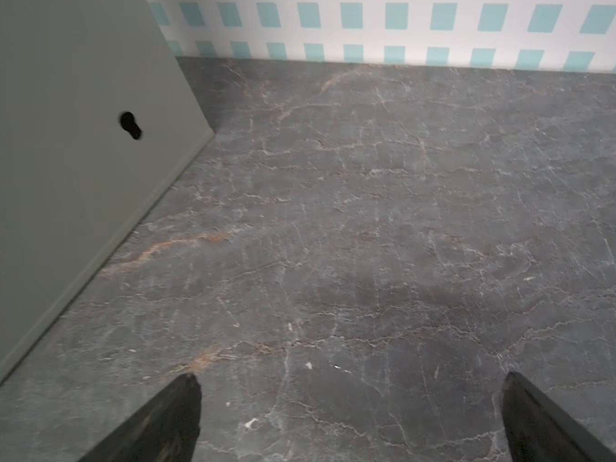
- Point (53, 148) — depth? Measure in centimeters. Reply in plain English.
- Point (53, 148) sits about 25.3 cm away.
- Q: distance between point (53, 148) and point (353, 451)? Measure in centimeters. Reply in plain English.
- Just about 28.7 cm.
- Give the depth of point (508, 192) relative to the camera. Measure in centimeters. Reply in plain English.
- Point (508, 192) sits about 25.8 cm away.
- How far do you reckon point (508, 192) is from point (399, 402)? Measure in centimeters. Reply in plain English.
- My estimate is 19.5 cm.
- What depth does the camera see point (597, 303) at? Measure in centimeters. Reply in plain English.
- About 19.7 cm from the camera.
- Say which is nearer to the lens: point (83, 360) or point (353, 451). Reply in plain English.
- Point (353, 451) is closest.
